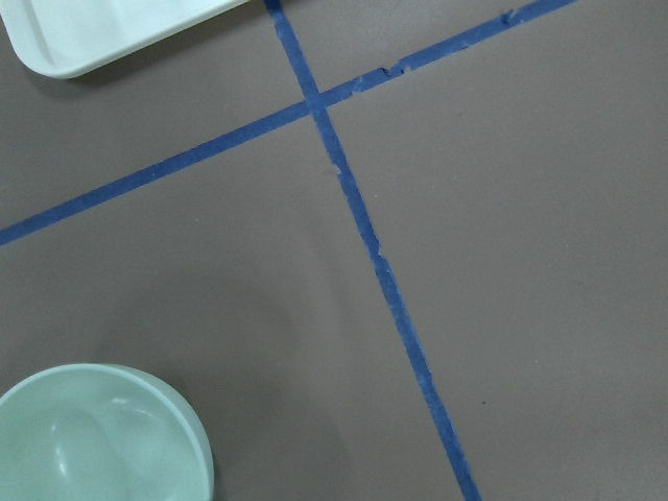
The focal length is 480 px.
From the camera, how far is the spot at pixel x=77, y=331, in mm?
About 318 mm.
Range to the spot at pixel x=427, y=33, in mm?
About 306 mm.
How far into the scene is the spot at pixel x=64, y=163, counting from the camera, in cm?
About 32.0 cm.
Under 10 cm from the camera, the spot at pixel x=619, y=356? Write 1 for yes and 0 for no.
0
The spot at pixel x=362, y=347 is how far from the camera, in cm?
About 30.5 cm.
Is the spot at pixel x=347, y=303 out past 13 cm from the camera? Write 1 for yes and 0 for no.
1
